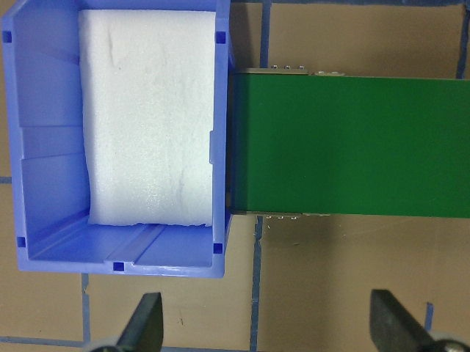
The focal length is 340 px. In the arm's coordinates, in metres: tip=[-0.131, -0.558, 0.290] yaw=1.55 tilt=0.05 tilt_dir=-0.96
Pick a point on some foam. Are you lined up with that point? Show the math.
Foam: at (147, 60)
Where the gripper would land: (256, 203)
Offset right in the image ~ -0.126 m
Offset up in the image ~ 0.161 m
Image right, in the arm's axes = (cos(yaw), sin(yaw)) = (cos(1.55), sin(1.55)) = (0.021, 1.000)
Image up, in the arm's axes = (-sin(yaw), cos(yaw)) = (-1.000, 0.021)
Move = offset right * image right + offset up * image up = -0.126 * (0.021, 1.000) + 0.161 * (-1.000, 0.021) = (-0.164, -0.123) m
Goal = tip + move = (-0.131, -0.558) + (-0.164, -0.123) = (-0.295, -0.681) m
Length of the move = sqrt((-0.164)**2 + (-0.123)**2) = 0.205 m
Lined up (within 0.02 m)? 0.205 >= 0.02, so no
